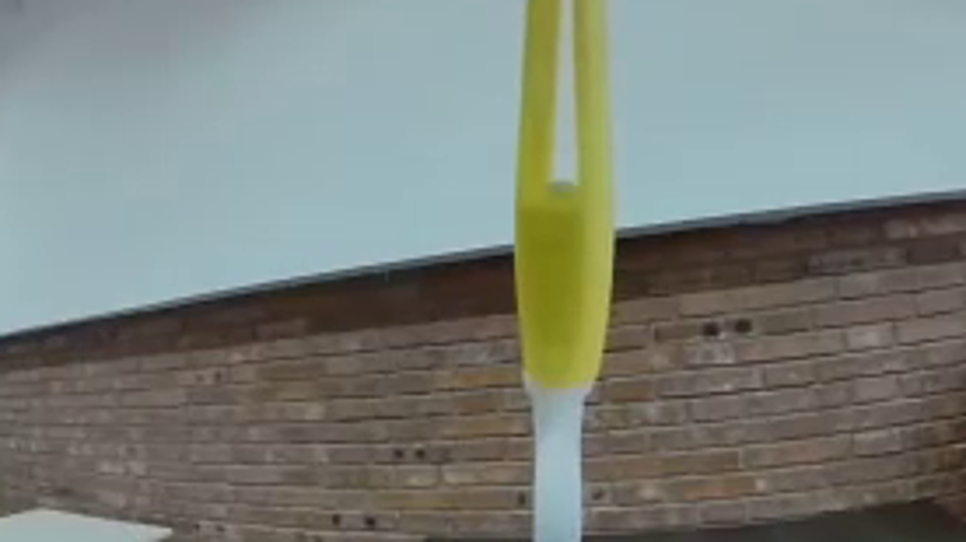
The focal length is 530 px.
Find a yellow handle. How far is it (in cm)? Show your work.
Pixel: (565, 222)
Endpoints: (519, 153), (607, 153)
Apparent size = 607 − 519 = 88 px
True size ≈ 1.7 cm
Depth = focal length × true size / apparent size = 530 × 1.7 / 88 = 10.2 cm
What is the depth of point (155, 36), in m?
1.40
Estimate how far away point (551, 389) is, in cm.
10.9
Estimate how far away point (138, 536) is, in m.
1.19
